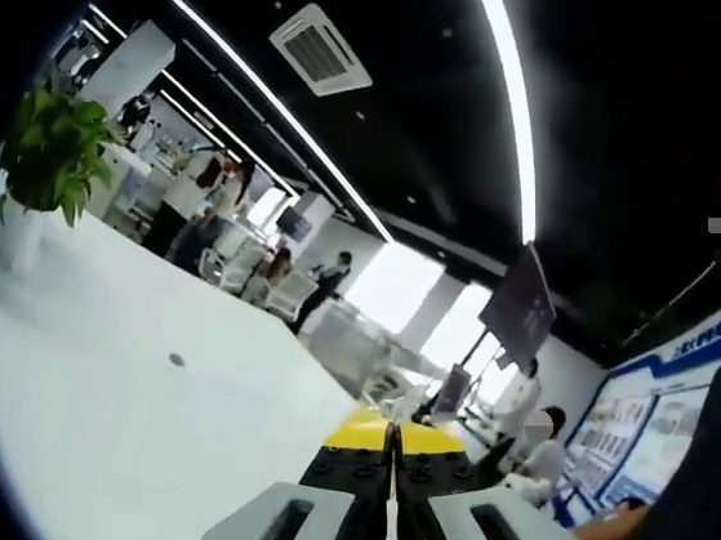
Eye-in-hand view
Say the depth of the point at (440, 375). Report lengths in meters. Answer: Approx. 4.246 m
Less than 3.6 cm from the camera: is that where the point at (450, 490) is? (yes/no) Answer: No
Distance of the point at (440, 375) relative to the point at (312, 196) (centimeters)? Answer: Approx. 479.5 cm
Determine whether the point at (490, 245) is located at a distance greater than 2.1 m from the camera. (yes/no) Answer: Yes
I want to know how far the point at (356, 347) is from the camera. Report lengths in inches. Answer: Approx. 65.5 in
